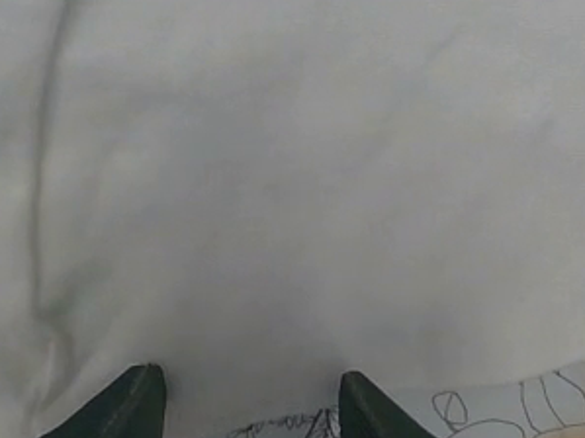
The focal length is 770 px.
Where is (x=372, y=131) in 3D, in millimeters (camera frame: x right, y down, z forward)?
(14, -15, 135)

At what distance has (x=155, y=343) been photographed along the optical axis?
14.6 cm

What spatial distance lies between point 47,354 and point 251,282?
0.042 metres

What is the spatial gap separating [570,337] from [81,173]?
0.100m

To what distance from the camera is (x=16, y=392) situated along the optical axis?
0.480 feet

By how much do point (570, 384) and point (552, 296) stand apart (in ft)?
0.073

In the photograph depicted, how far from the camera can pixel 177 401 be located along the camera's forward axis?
0.495 ft

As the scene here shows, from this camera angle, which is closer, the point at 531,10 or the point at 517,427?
the point at 531,10

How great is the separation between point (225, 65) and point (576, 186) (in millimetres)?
67

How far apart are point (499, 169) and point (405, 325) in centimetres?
3.5

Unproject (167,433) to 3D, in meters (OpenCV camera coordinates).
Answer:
(-0.026, 0.044, 0.153)

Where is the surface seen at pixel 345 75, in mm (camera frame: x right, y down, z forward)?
(9, -24, 131)

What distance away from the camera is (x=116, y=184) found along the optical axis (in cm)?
13.4

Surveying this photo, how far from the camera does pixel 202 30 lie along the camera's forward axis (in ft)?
0.413

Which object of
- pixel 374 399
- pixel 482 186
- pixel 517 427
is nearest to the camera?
pixel 374 399

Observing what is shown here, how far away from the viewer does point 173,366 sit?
0.485 ft

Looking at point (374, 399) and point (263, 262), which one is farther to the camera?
point (263, 262)

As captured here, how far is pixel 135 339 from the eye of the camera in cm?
14.5

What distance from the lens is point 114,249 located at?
0.138 metres

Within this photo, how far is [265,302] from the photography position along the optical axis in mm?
145

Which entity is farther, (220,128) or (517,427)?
(517,427)

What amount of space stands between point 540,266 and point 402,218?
30 mm

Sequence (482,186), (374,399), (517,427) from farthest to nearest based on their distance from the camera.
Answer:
(517,427), (482,186), (374,399)
